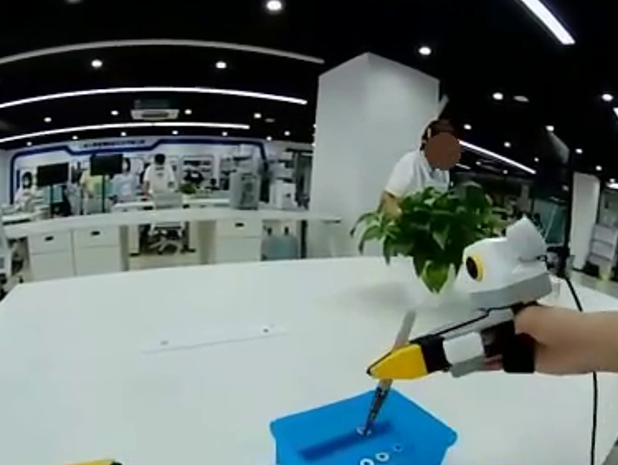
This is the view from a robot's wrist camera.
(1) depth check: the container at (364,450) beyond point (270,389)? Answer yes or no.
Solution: No
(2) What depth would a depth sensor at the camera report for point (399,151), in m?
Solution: I'd say 3.12 m.
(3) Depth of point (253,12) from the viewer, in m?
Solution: The depth is 2.74 m.
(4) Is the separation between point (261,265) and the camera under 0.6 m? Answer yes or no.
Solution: No
